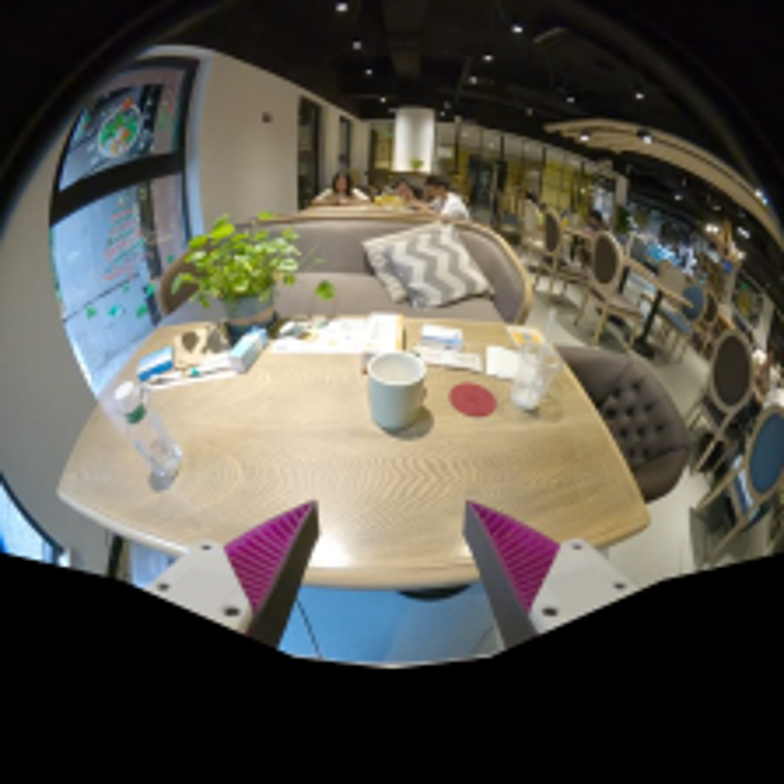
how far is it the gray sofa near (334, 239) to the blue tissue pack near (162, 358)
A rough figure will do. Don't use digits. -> One hundred sixteen centimetres.
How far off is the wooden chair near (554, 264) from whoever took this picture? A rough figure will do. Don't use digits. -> Two hundred forty-eight centimetres.
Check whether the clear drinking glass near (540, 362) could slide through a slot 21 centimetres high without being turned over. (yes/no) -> Yes.
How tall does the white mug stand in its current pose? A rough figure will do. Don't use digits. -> Nine centimetres.
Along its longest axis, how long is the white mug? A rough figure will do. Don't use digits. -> Twelve centimetres.
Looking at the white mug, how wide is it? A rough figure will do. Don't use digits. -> Eight centimetres.
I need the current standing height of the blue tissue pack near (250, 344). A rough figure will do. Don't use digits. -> Four centimetres.
